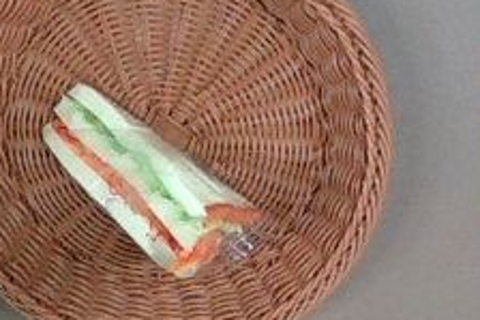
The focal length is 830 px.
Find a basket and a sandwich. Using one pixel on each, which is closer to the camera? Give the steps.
Basket: pixel (181, 11), depth: about 54.2 cm
Sandwich: pixel (157, 194), depth: about 48.5 cm
Comparison: 48.5 < 54.2
Answer: sandwich
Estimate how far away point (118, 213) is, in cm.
49.3
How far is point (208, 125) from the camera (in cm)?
56.1
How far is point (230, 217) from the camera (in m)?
0.51
